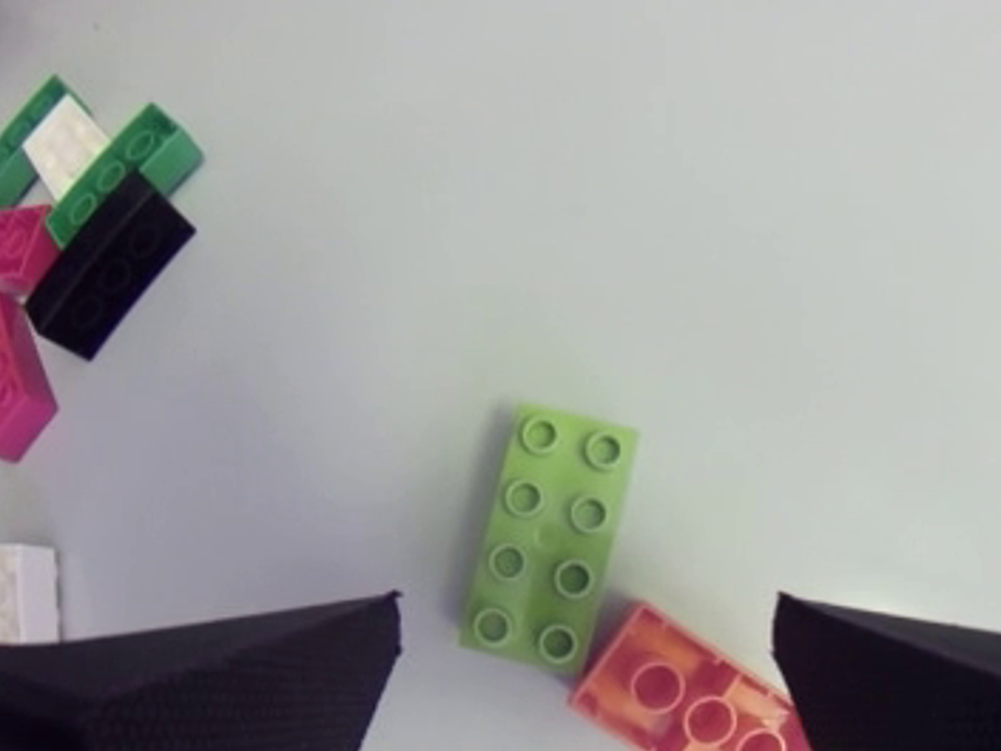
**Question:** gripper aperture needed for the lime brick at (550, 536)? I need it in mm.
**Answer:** 31 millimetres

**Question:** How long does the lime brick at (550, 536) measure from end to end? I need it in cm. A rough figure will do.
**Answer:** 6 centimetres

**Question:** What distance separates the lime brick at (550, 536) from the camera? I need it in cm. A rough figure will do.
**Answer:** 15 centimetres

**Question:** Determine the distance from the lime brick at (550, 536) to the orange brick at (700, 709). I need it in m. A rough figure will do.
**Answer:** 0.06 metres

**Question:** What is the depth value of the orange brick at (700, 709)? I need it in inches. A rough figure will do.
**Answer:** 6 inches

